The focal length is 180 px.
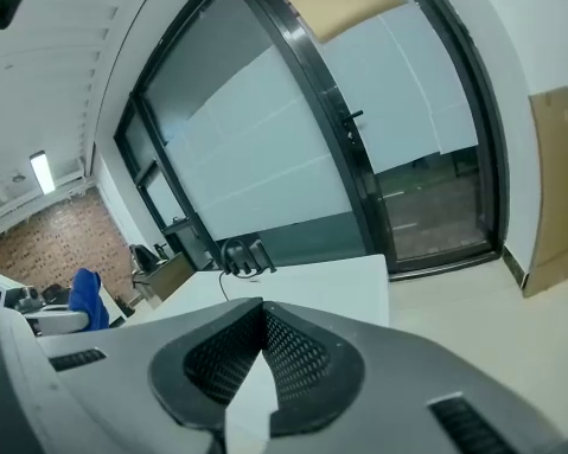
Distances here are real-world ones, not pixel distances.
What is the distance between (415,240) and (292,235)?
0.876 meters

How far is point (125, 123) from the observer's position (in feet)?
5.110

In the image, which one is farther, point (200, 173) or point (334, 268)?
point (200, 173)

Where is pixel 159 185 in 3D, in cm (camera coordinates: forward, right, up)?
(183.3, -149.5, 48.6)

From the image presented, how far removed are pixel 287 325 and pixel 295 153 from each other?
111.8 cm

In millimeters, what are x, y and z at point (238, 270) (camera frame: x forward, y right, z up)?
(1139, -291, -290)

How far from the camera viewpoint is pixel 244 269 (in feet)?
3.568

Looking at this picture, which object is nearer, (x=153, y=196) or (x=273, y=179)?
(x=273, y=179)

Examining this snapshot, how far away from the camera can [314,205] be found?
1.207 meters

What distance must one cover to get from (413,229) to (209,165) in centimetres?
160.3

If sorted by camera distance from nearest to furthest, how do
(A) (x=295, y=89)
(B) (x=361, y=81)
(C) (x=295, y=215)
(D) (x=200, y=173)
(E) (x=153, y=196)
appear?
1. (B) (x=361, y=81)
2. (A) (x=295, y=89)
3. (C) (x=295, y=215)
4. (D) (x=200, y=173)
5. (E) (x=153, y=196)

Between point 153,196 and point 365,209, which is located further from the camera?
point 153,196

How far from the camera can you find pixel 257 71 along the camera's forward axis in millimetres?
880

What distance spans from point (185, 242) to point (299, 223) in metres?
1.788

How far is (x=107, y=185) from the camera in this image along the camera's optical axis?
6.296ft

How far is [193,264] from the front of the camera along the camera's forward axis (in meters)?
2.493

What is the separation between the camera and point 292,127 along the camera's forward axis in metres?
1.000

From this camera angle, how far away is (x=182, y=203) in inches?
66.84

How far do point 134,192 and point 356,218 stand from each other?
8.751ft

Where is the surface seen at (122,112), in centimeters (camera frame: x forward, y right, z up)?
(141.3, -192.7, 137.0)

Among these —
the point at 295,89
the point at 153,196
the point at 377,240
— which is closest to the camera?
the point at 295,89

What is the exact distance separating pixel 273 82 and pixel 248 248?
101.0 cm

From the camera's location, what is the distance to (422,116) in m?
0.694
